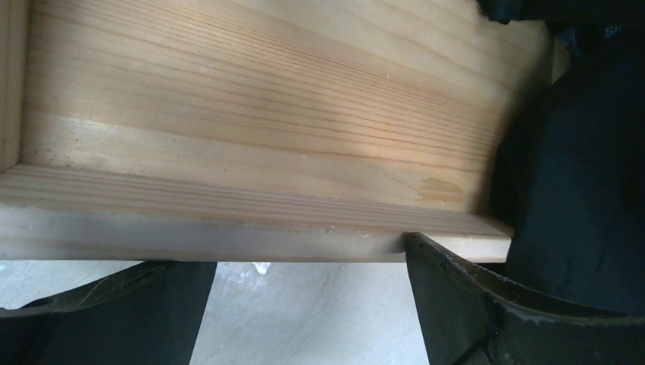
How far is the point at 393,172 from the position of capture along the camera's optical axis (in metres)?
0.202

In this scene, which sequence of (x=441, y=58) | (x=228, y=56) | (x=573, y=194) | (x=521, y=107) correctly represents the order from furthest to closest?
(x=521, y=107)
(x=441, y=58)
(x=573, y=194)
(x=228, y=56)

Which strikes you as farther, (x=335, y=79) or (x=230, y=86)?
(x=335, y=79)

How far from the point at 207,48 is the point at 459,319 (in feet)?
0.456

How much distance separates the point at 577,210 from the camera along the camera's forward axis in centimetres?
16.5

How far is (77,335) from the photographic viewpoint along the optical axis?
6.5 cm

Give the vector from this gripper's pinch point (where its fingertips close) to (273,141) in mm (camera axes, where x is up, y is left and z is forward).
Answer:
(47, 19, 16)

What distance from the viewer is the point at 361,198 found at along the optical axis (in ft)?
0.647

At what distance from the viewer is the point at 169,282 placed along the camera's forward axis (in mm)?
102

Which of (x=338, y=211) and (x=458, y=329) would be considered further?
(x=338, y=211)

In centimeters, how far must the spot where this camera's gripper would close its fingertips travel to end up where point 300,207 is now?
1.6

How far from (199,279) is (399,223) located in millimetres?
95

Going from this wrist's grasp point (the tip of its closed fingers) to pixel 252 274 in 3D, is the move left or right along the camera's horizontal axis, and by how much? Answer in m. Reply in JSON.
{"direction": "left", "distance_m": 0.033}

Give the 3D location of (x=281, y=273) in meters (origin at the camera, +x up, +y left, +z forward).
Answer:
(-0.050, 0.026, 0.188)

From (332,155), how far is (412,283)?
0.261 ft

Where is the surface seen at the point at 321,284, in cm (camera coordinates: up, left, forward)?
(-6.1, 0.4, 20.3)

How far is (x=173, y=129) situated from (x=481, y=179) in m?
0.207

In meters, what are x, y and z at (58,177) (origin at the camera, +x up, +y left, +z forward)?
(0.003, 0.096, 0.116)

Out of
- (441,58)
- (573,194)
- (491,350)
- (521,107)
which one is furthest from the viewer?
(521,107)

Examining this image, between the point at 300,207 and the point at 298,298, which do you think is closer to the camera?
the point at 300,207

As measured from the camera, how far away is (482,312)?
0.249 feet

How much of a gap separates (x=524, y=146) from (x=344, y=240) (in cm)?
14.1

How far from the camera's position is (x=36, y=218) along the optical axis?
9.0 centimetres

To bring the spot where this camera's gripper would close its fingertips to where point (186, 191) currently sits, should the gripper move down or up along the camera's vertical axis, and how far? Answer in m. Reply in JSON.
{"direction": "up", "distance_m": 0.023}

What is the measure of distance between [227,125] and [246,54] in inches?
1.32

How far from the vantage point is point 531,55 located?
0.740 feet

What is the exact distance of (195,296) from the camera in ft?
0.401
